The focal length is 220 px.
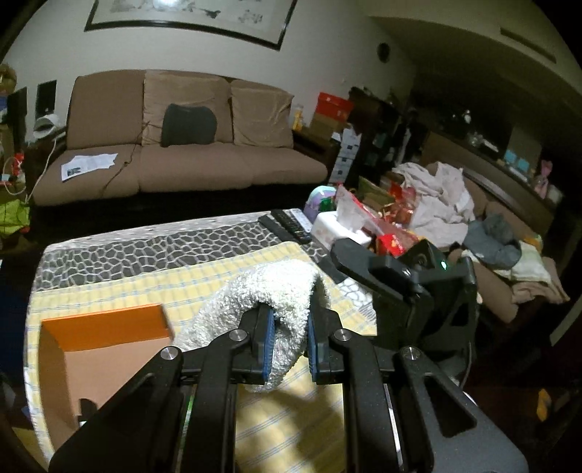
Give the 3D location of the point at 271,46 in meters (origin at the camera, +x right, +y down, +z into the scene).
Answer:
(-0.151, -1.637, 1.437)

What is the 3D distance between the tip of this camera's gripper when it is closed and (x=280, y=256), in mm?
481

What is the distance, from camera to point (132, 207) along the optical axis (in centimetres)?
86.2

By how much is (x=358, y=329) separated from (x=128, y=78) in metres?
1.723

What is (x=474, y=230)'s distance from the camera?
1.086m

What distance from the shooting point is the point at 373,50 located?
1.982 m

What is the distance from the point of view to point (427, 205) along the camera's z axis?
126.1 cm

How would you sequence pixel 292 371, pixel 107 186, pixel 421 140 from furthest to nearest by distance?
1. pixel 421 140
2. pixel 107 186
3. pixel 292 371

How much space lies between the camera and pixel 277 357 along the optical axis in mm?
94

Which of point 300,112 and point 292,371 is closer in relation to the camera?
point 292,371

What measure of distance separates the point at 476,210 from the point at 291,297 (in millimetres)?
1771

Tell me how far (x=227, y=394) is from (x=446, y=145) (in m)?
2.256

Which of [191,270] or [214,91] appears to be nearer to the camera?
[191,270]

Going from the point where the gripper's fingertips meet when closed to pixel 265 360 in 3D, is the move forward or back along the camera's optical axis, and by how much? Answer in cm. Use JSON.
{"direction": "back", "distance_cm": 6.4}

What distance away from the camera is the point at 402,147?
8.980ft

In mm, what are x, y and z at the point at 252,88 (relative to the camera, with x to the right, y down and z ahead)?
(-272, -1112, 1428)

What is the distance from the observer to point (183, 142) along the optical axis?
3.852ft

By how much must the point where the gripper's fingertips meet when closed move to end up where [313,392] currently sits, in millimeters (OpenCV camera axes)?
(44, 242, 192)

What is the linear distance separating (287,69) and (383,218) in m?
1.838

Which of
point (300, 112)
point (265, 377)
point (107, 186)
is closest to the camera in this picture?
point (265, 377)

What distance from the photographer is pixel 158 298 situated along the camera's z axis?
1.256 feet

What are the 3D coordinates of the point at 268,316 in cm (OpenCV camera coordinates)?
(-0.8, 3.3, 8.7)

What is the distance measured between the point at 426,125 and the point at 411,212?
2.718 metres

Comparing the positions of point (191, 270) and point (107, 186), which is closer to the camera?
point (191, 270)

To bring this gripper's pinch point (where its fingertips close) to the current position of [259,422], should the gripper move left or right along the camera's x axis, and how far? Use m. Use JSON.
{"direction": "left", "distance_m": 0.045}

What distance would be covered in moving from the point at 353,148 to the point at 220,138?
1.307 metres

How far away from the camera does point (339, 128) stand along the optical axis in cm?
196.5
